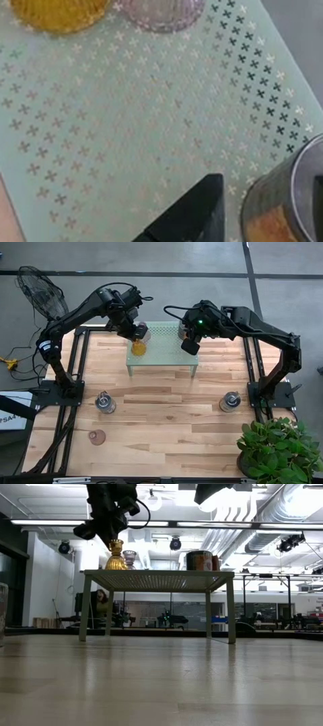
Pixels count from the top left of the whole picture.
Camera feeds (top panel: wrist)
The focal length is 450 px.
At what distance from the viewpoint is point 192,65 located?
33.6cm

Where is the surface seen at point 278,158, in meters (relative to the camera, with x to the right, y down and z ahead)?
(0.086, 0.028, 0.317)

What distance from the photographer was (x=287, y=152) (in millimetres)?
319

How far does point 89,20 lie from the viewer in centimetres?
32.7

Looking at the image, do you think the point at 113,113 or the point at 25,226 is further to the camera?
the point at 113,113

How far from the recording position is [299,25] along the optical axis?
160.9 centimetres

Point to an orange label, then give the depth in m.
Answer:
(278, 241), 0.243 m

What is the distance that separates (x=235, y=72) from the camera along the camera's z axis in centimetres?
34.0

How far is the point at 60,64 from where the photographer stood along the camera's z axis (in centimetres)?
32.1

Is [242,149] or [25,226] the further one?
[242,149]

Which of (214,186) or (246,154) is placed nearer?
(214,186)

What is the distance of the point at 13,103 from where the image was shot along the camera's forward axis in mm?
306

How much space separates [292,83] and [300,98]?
14mm

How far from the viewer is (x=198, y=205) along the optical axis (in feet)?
0.28

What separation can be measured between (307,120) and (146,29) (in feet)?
0.46

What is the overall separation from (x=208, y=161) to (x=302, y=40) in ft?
4.62

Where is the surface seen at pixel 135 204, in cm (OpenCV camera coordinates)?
(-1.5, 5.3, 29.3)

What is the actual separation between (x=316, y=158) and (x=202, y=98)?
0.383ft
